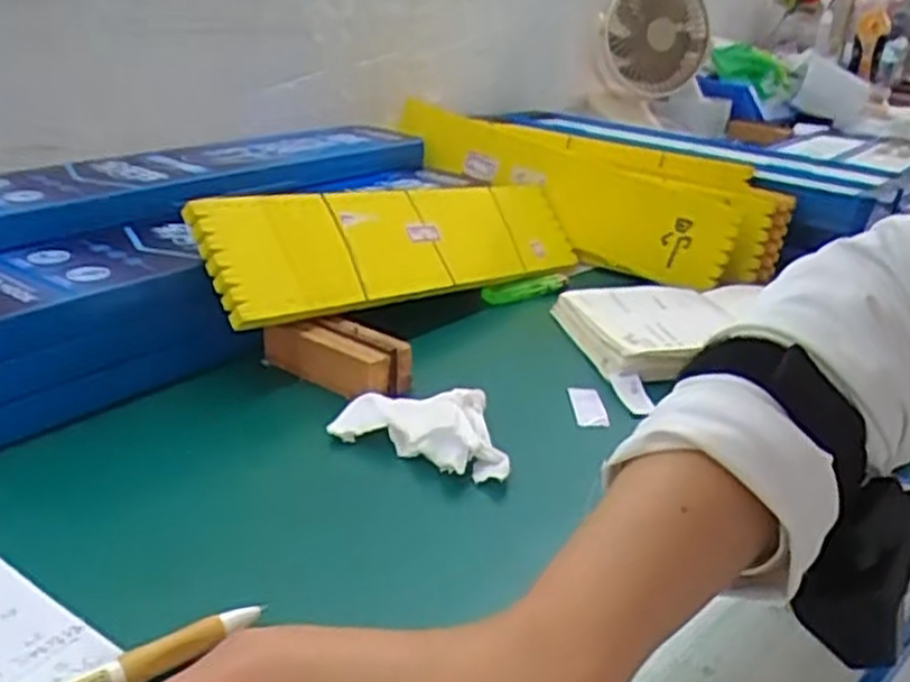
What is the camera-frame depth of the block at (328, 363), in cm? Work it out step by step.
Opposite edges: (263, 330), (410, 386)
Physical size across the line of sight ≈ 9.7 cm
Size in the image = √((410 - 263)² + (386 - 330)²) = 157 px
Focal length ≈ 850 px
Distance = focal length × physical size / size in the image = 850 × 9.7 / 157 = 52.5 cm
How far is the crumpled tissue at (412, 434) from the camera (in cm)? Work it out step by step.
Opposite edges: (336, 417), (510, 471)
Physical size across the line of sight ≈ 9.8 cm
Size in the image = √((510 - 336)² + (471 - 417)²) = 182 px
Distance = focal length × physical size / size in the image = 850 × 9.8 / 182 = 45.8 cm
